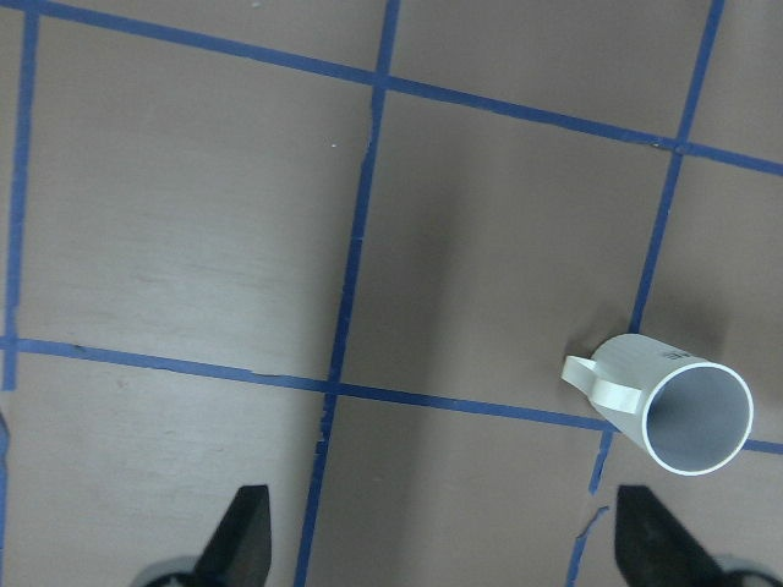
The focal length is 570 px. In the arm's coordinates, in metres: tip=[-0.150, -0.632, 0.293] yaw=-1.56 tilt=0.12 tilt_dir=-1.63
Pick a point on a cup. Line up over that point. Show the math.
Cup: at (683, 406)
Where the gripper would land: (367, 324)
Gap right in the image ~ 0.250 m
Gap up in the image ~ -0.071 m
Image right, in the arm's axes = (cos(yaw), sin(yaw)) = (cos(-1.56), sin(-1.56)) = (0.011, -1.000)
Image up, in the arm's axes = (-sin(yaw), cos(yaw)) = (1.000, 0.011)
Move = gap right * image right + gap up * image up = 0.250 * (0.011, -1.000) + (-0.071) * (1.000, 0.011) = (-0.068, -0.251) m
Target = tip + move = (-0.150, -0.632) + (-0.068, -0.251) = (-0.218, -0.883) m
Length of the move = sqrt((-0.068)**2 + (-0.251)**2) = 0.260 m
Lined up to begin with (within 0.02 m)? 0.260 >= 0.02, so no
